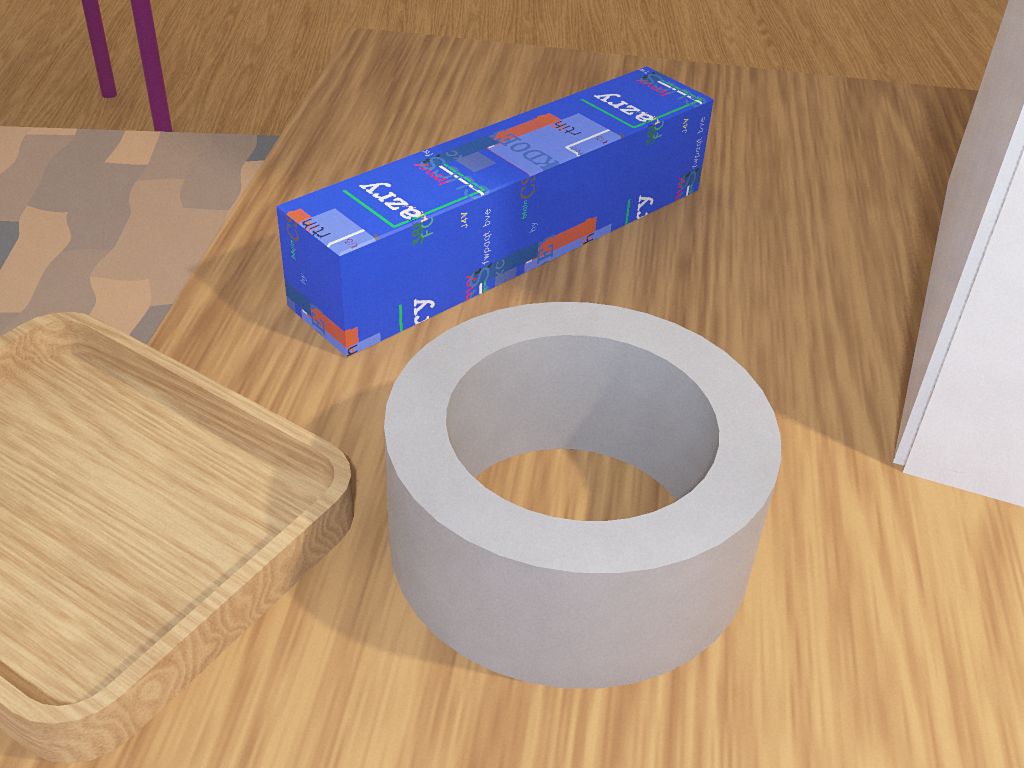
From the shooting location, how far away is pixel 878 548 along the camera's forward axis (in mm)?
346

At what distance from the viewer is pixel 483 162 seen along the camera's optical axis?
1.394 ft

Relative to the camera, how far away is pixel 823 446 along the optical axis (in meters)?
0.380

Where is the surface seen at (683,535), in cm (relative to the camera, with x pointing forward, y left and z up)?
(28.3, -4.3, -3.8)

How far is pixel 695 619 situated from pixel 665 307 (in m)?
0.166

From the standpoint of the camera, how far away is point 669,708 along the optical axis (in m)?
0.300

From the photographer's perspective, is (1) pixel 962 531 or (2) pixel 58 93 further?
(2) pixel 58 93

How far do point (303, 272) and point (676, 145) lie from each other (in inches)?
6.71

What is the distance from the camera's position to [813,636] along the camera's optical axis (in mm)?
320

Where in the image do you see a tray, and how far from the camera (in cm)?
(138, 528), 33.6 cm

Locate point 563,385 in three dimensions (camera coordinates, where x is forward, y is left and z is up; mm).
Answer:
(356, -16, 0)

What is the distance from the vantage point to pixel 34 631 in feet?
1.007

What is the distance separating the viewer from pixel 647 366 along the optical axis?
34.2 centimetres

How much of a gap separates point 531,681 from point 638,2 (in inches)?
96.60

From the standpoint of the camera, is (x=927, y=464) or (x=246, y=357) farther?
(x=246, y=357)

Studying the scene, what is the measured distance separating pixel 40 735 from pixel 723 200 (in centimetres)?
34.8

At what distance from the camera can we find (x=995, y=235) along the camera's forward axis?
1.021 feet

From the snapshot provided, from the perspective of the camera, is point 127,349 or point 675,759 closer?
point 675,759
